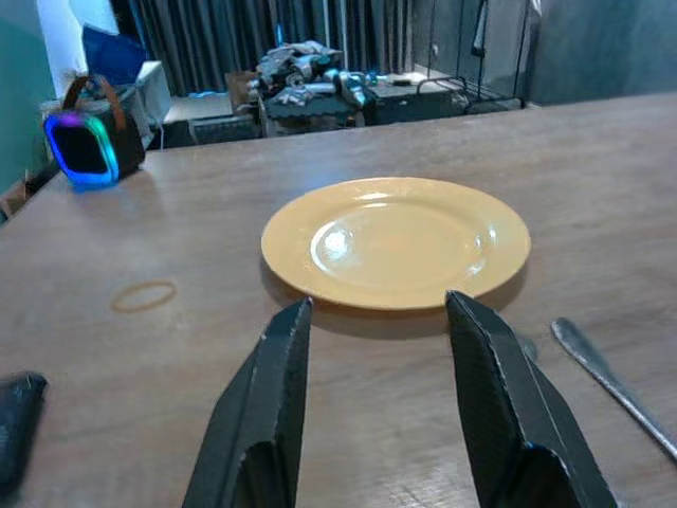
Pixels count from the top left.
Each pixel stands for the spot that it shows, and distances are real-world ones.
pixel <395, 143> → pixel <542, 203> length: 25.5 centimeters
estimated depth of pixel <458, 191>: 41.0 centimeters
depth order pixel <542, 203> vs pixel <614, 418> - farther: pixel <542, 203>
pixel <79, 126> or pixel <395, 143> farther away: pixel <395, 143>
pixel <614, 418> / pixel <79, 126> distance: 58.5 centimeters
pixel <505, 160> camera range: 51.8 centimeters
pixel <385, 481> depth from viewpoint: 18.4 centimeters
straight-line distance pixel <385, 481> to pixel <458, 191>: 28.9 centimeters
